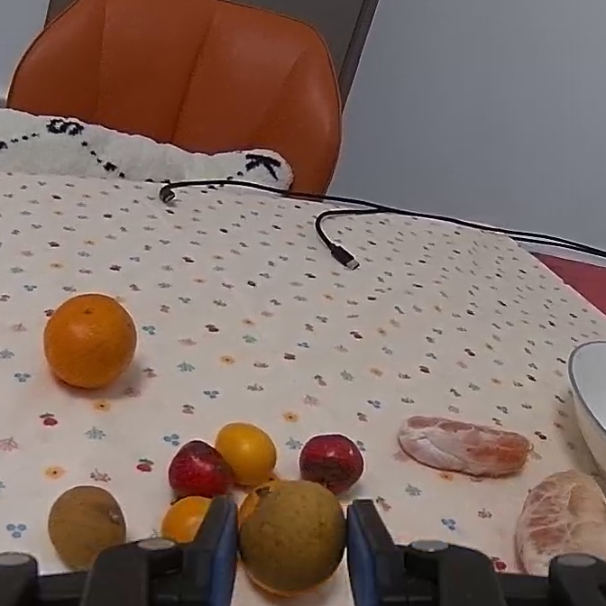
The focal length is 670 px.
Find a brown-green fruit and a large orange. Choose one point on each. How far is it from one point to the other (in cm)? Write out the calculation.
Brown-green fruit: pixel (84, 521), depth ≈ 20.1 cm
Large orange: pixel (88, 343), depth ≈ 27.5 cm
Difference across the image ≈ 6.2 cm
Depth difference = 27.5 - 20.1 = 7.4 cm
Total distance = sqrt(difference across the image^2 + depth difference^2) = sqrt(6.2^2 + 7.4^2) = 9.7 cm
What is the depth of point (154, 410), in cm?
29.4
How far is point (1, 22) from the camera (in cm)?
139.6
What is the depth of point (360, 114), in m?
1.834
